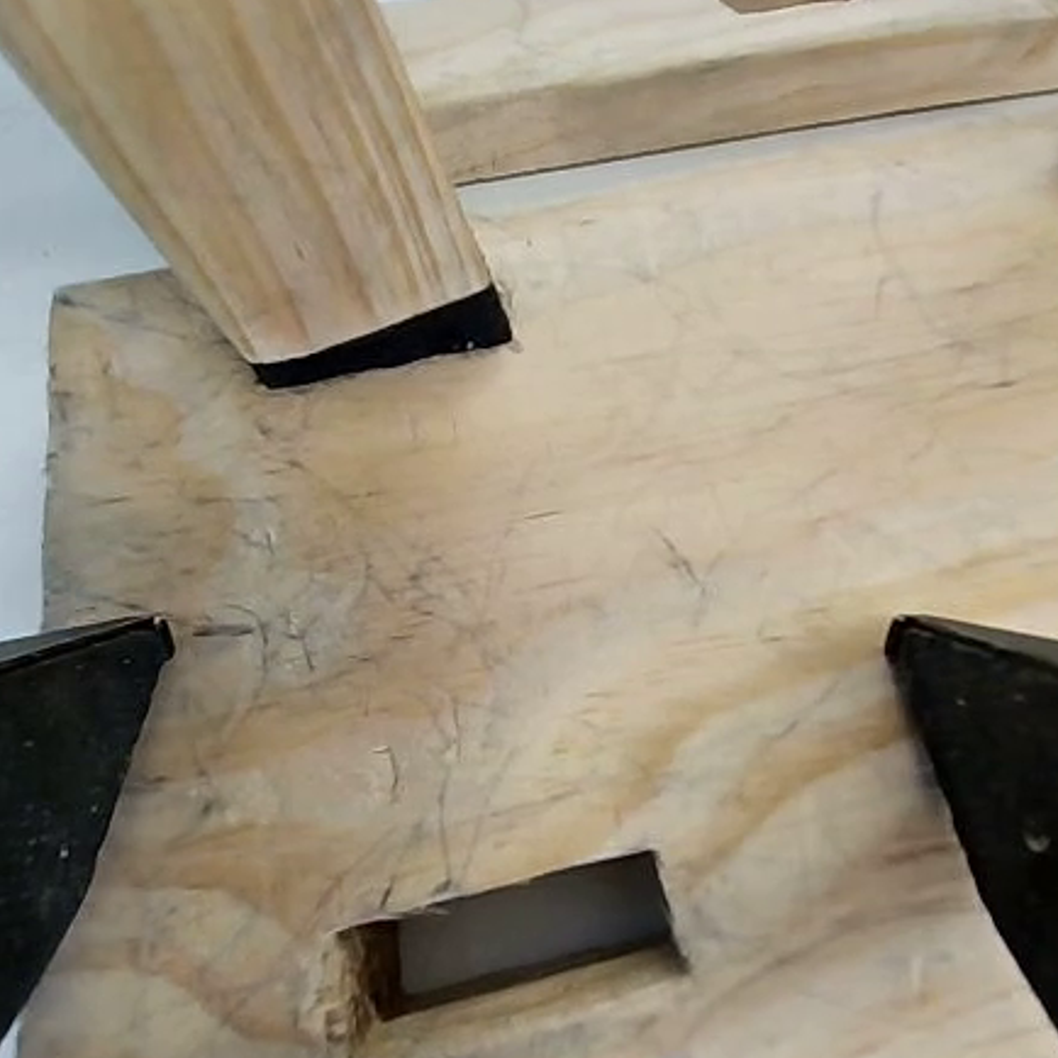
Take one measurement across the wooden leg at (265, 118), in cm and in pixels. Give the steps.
True span ≈ 4.1 cm
Endpoints: (137, 219), (383, 27)
Apparent span = sqrt((383 - 137)^2 + (219 - 27)^2) = 312 px
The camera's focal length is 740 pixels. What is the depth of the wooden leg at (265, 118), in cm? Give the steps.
Depth = focal length * true span / apparent span = 740 * 4.1 / 312 = 9.7 cm
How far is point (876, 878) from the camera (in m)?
0.083
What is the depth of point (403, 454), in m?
0.107
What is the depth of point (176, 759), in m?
0.090
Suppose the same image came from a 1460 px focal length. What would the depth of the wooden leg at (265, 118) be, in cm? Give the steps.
Depth = focal length * true span / apparent span = 1460 * 4.1 / 312 = 19.2 cm
